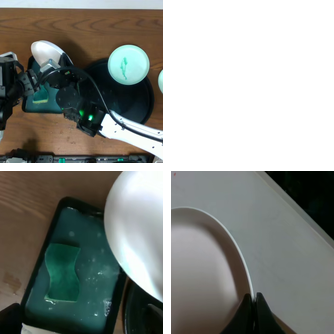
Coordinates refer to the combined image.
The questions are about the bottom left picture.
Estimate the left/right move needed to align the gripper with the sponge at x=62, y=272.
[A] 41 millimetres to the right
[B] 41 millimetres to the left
B
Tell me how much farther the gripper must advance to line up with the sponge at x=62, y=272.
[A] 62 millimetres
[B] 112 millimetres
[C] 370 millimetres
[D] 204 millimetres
D
